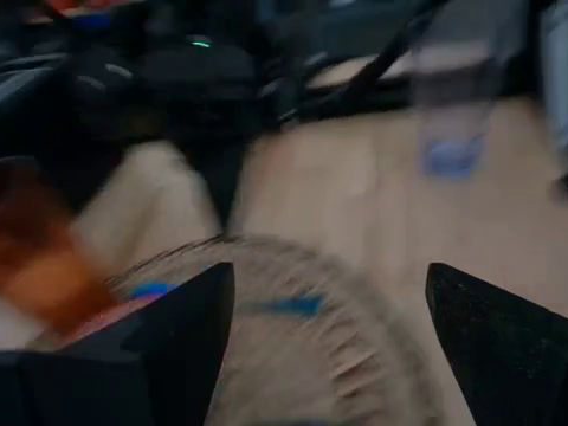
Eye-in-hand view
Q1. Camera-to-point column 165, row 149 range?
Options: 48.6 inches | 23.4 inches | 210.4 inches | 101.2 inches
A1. 23.4 inches

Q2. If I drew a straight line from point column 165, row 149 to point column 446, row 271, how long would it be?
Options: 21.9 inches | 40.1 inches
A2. 21.9 inches

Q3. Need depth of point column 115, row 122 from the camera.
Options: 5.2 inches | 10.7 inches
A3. 10.7 inches

